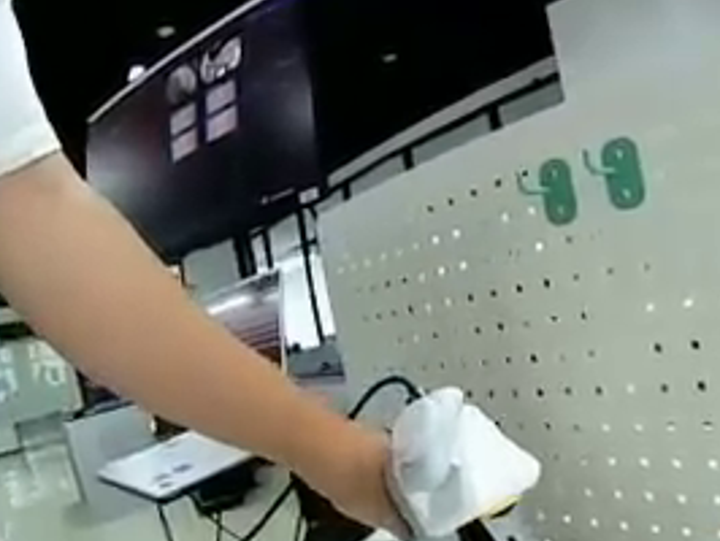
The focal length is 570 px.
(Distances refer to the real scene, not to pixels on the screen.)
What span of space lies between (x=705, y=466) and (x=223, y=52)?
856 mm

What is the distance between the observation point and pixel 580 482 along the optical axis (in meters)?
0.371

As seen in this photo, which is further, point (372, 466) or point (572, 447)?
point (572, 447)

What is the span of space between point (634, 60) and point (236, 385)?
2.920 m

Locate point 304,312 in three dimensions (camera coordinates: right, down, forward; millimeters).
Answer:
(-517, 371, 5257)

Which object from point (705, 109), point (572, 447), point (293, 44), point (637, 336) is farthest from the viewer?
point (293, 44)

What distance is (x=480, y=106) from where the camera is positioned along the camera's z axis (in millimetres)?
4069

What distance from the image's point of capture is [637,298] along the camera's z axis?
31.9 centimetres

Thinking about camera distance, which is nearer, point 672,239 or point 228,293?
point 672,239

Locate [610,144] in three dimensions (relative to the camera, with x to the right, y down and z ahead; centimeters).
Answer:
(14.9, -8.0, 32.2)

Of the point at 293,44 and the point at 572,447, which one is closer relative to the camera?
the point at 572,447

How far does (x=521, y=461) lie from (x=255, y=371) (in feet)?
0.533

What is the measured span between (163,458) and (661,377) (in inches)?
30.82

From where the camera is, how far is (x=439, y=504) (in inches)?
11.52

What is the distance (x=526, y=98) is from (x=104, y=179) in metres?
3.300

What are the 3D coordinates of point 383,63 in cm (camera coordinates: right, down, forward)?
(8.4, -136.1, 365.8)

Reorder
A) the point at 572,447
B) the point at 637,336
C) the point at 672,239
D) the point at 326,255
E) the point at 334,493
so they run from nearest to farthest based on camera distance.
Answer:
the point at 672,239 → the point at 637,336 → the point at 334,493 → the point at 572,447 → the point at 326,255

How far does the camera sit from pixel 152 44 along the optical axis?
302.8cm

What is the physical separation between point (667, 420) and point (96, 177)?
1080 millimetres

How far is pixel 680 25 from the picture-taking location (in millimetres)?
2410

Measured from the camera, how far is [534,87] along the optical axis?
365.8 centimetres

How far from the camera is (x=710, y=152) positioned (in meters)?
0.269

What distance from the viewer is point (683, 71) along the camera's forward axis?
10.87 inches
